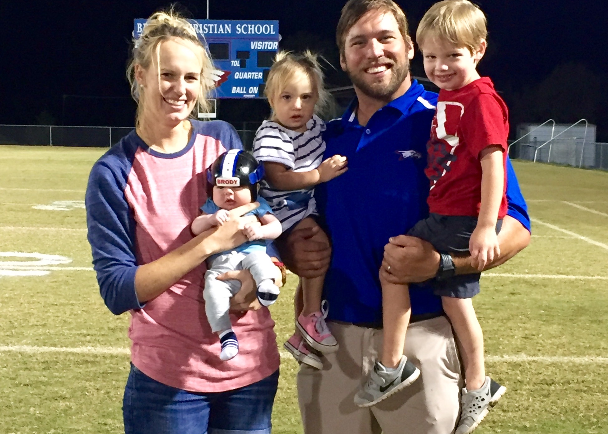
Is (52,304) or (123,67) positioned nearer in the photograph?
(52,304)

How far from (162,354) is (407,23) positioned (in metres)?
1.47

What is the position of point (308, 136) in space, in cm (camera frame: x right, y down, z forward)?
(2, -33, 291)

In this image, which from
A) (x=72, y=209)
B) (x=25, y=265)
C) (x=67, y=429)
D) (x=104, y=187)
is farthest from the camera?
(x=72, y=209)

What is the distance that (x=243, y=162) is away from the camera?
2465 millimetres

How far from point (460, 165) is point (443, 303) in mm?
535

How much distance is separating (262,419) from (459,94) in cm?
133

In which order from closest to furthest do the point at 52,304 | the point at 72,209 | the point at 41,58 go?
the point at 52,304, the point at 72,209, the point at 41,58

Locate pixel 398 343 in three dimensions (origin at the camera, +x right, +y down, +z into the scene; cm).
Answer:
(34, 45, 260)

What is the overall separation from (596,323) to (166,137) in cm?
509

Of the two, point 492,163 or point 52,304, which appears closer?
point 492,163

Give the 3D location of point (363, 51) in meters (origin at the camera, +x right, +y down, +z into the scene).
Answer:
(0.21, -0.59, 2.56)

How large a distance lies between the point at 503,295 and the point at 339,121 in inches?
193

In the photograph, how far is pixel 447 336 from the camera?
270 cm

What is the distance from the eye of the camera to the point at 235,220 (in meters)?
2.42

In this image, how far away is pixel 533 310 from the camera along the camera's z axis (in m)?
6.76

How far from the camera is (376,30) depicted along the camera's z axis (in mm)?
2556

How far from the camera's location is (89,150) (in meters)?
36.0

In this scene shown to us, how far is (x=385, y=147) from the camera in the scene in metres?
2.58

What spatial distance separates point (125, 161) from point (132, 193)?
0.11m

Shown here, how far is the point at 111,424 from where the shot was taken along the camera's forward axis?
420cm

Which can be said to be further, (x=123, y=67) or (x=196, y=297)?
(x=123, y=67)

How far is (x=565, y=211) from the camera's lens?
13.6 m
